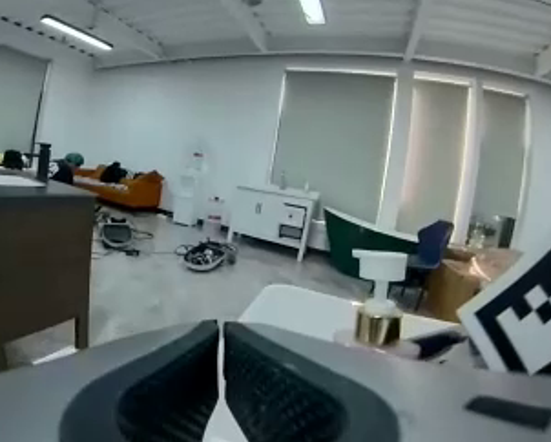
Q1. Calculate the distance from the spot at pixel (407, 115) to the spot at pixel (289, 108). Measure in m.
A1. 1.68

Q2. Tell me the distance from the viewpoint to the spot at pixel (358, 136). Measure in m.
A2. 3.78

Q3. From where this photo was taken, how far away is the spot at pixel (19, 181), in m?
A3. 0.85

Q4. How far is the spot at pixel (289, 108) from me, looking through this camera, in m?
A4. 3.95

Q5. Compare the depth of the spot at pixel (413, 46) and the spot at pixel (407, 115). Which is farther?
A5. spot at pixel (407, 115)

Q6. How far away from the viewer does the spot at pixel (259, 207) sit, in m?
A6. 3.54

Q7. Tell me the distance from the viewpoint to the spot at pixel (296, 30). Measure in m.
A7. 3.28

